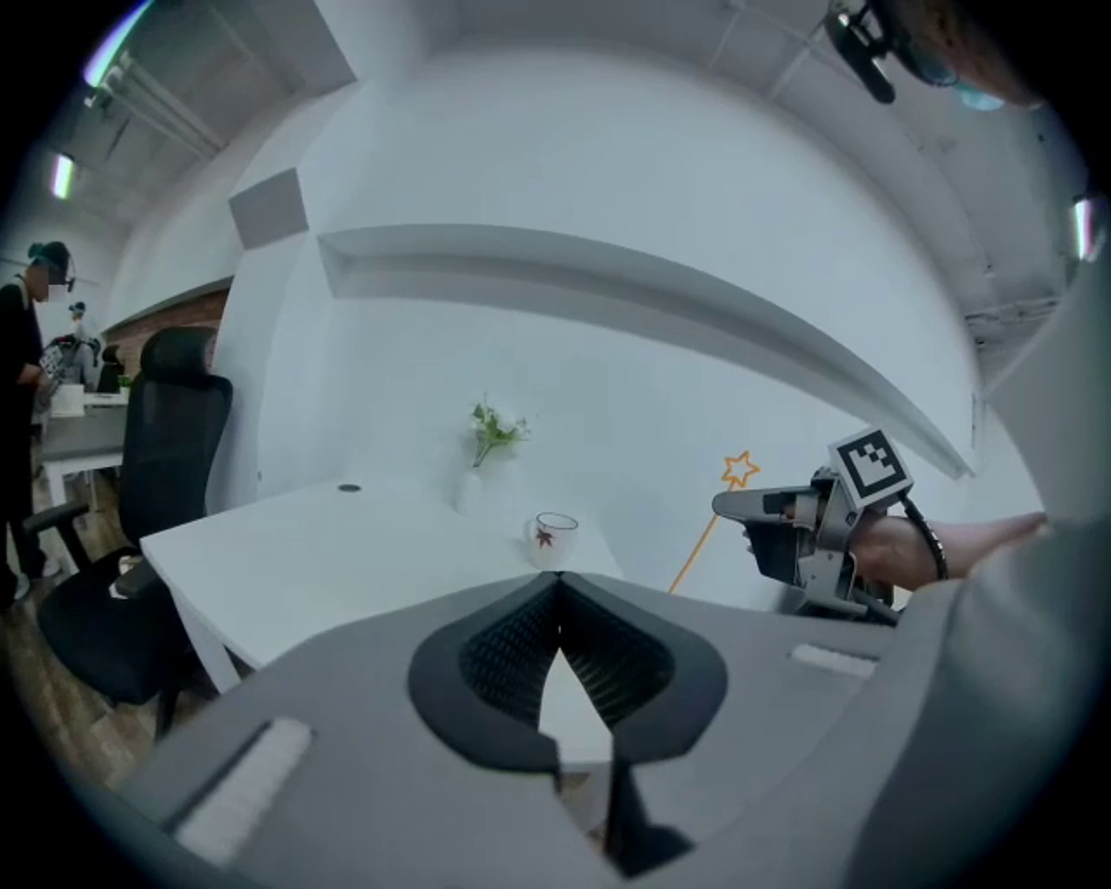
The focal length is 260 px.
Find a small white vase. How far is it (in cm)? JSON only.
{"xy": [469, 499], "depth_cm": 62.8}
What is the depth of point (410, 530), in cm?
48.4
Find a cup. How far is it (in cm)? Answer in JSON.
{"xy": [549, 535], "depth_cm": 44.1}
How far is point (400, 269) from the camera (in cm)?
63.3
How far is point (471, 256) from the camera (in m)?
0.64
